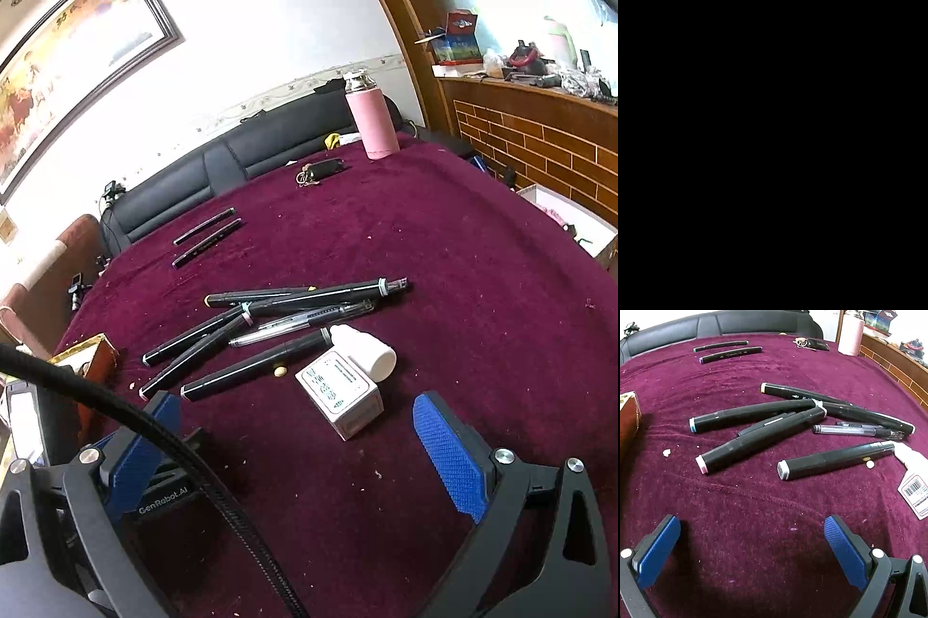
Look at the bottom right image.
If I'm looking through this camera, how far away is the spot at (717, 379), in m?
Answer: 0.236 m
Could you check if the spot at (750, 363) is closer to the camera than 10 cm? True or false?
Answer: false
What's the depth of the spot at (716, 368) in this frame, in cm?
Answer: 26.5 cm
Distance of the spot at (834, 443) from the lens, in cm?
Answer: 17.1 cm
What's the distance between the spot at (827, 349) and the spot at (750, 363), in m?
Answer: 0.289 m
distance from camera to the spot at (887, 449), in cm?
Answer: 16.6 cm
